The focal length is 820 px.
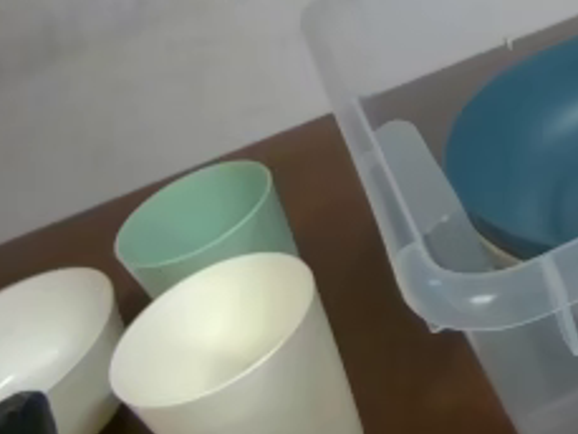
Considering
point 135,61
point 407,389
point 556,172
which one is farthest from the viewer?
point 135,61

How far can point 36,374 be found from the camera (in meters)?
0.486

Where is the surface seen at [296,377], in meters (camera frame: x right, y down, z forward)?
(0.004, 0.054, 0.290)

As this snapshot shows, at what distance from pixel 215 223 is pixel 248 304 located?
86 mm

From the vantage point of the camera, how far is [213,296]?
34.5 centimetres

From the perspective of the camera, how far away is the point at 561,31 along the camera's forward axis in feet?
1.337

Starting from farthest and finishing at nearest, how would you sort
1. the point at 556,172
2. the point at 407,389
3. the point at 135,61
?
the point at 135,61 → the point at 556,172 → the point at 407,389

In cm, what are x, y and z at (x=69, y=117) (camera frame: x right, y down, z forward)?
(-15.4, -7.3, 63.1)

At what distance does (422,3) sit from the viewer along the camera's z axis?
1.291 feet

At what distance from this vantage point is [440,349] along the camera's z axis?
0.373 meters

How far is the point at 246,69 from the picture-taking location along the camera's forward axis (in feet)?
2.031

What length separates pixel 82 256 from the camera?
60.4cm

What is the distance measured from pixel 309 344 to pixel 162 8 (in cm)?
36.9

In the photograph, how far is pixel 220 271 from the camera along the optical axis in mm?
343

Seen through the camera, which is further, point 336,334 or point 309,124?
point 309,124

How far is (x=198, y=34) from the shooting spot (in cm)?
60.5

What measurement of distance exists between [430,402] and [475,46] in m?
0.178

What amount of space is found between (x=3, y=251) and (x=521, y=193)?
0.427m

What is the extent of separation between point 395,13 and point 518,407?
0.235 meters

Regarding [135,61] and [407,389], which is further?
[135,61]

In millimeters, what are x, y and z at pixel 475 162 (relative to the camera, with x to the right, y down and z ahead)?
(86, -25, 370)

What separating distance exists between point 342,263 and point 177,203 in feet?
0.326

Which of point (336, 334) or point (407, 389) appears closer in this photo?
point (407, 389)
